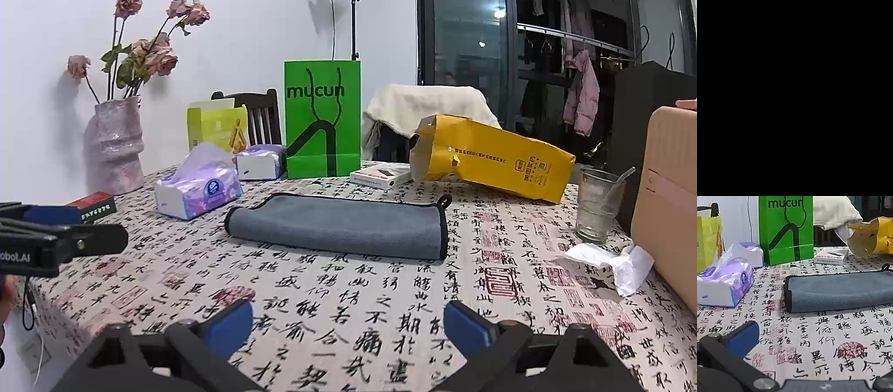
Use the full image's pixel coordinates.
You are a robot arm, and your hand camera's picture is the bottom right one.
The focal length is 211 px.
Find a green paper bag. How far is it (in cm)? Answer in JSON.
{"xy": [787, 222], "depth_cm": 67.2}
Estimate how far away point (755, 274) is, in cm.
60.1
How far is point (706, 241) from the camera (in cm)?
57.9
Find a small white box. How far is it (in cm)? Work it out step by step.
Position in the image: (831, 255)
Edge pixels: (814, 256), (847, 256)
Span in the image = 847 - 814 = 33 px
True span: about 11.2 cm
Distance = focal length * true span / span in the image = 211 * 11.2 / 33 = 71.6 cm
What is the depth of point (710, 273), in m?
0.40
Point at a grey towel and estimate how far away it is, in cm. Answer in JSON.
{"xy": [850, 290], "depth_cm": 44.3}
